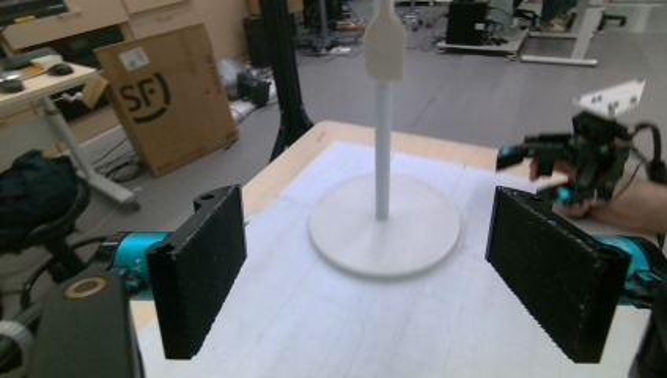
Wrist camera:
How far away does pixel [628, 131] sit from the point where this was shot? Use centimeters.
It's about 36.2 cm away.
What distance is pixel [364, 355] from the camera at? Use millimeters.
Approximately 339 mm.
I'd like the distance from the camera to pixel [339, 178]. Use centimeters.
58.0 cm from the camera.
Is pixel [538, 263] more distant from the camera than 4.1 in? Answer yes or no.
no
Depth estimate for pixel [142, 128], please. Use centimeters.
Roughly 166.6 cm.
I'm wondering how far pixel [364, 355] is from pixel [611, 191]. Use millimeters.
It's about 304 mm.
